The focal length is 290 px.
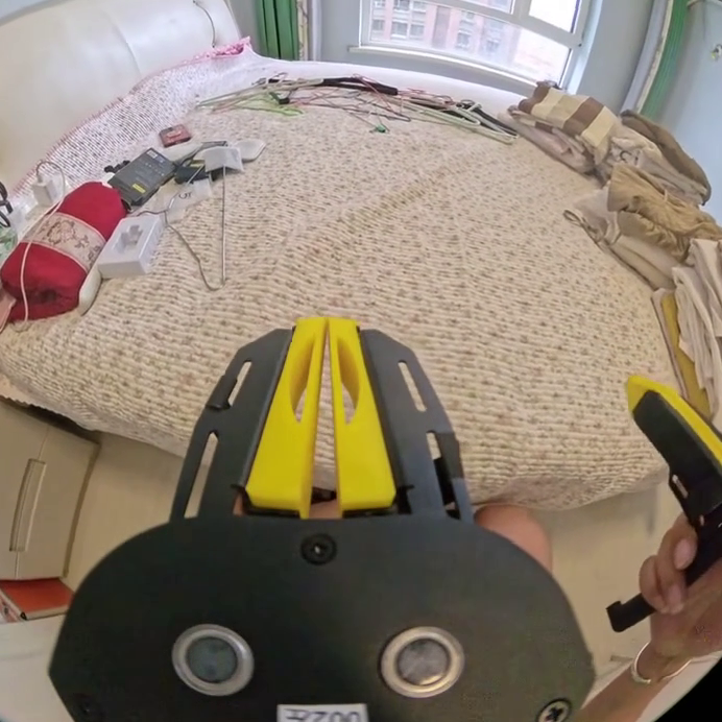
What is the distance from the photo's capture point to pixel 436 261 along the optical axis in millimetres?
441

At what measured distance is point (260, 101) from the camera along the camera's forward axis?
728 mm

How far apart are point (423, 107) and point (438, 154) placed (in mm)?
376

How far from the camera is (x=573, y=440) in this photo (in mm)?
330

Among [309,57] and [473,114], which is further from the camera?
[309,57]

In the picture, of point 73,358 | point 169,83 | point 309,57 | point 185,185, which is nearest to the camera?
point 73,358

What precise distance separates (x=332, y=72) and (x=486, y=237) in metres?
1.23

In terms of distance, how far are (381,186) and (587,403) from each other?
1.762 feet

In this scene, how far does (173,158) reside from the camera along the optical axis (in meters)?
0.48

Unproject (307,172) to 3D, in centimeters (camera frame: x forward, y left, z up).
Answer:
(53.1, 10.8, 39.5)

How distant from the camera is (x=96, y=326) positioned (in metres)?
0.31

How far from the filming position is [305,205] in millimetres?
481

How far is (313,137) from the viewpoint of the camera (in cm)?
61.9

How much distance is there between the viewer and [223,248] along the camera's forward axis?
15.89 inches

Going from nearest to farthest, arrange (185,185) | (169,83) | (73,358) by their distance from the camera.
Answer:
(73,358) → (185,185) → (169,83)

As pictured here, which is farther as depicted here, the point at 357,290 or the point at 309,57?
the point at 309,57

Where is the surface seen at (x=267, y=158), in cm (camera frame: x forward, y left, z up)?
(55.4, 21.1, 46.8)

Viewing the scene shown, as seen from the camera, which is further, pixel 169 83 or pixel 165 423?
pixel 169 83

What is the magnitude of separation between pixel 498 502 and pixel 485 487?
100 mm

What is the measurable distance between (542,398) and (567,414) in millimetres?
44

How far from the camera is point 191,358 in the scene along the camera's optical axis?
1.047 ft

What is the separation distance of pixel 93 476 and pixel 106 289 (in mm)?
757

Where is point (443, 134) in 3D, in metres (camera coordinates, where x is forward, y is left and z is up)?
(0.699, -0.270, 0.665)
